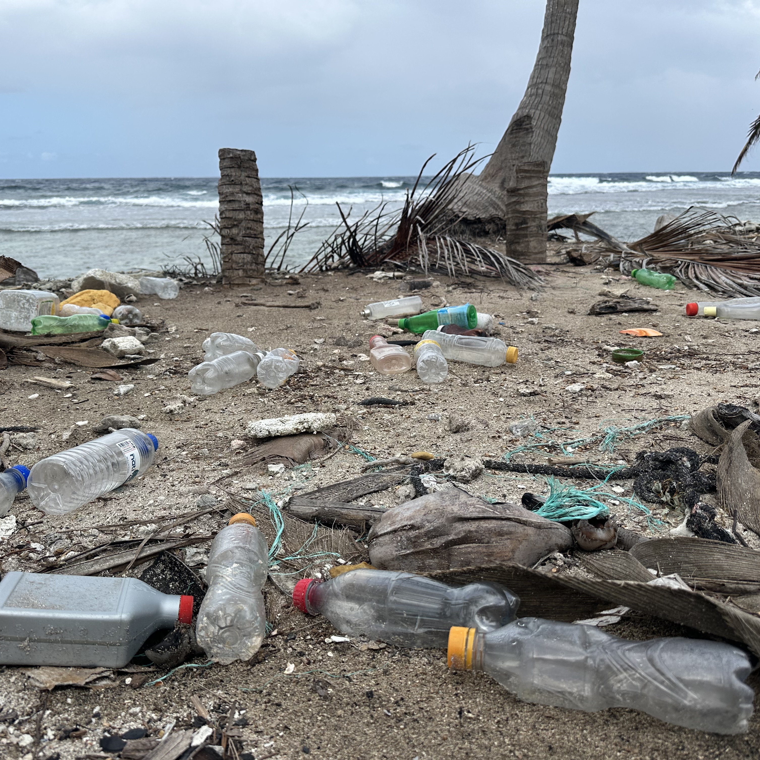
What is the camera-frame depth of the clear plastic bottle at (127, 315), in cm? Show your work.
Edges: (110, 316), (143, 320)
Real span parallel to the image plane ≈ 21.3 cm
Span in pixels = √((143 - 110)² + (320 - 316)²) = 33 px
Focal length ≈ 640 px
Distance from the camera = focal length × real span / span in pixels = 640 × 21.3 / 33 = 413.1 cm
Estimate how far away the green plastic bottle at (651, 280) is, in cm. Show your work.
Edges: (631, 273), (674, 283)
Real span parallel to the image plane ≈ 34.0 cm
Span in pixels = √((674 - 631)² + (283 - 273)²) = 44 px
Distance from the camera = focal length × real span / span in pixels = 640 × 34.0 / 44 = 494.5 cm
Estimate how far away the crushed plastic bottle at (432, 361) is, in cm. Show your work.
Edges: (431, 339), (431, 383)
Real span parallel to the image plane ≈ 20.6 cm
Span in pixels = 383 - 339 = 44 px
Distance from the camera = focal length × real span / span in pixels = 640 × 20.6 / 44 = 299.6 cm
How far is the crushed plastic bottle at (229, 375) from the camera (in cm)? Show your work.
Edges: (191, 383), (261, 358)
Real span parallel to the image plane ≈ 34.8 cm
Span in pixels = √((261 - 191)² + (383 - 358)²) = 74 px
Distance from the camera = focal length × real span / span in pixels = 640 × 34.8 / 74 = 301.0 cm
